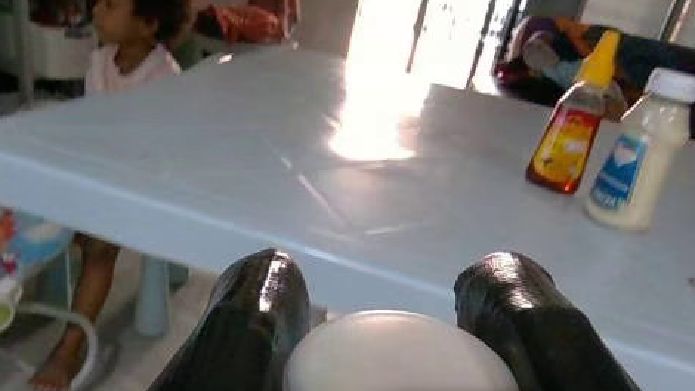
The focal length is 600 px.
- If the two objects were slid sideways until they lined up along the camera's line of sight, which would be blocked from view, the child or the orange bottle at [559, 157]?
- the child
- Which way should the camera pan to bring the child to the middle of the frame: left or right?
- left
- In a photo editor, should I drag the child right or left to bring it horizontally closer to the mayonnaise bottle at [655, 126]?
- right
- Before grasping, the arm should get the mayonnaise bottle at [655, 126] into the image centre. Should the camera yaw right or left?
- right
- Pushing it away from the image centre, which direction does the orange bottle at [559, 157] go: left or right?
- right
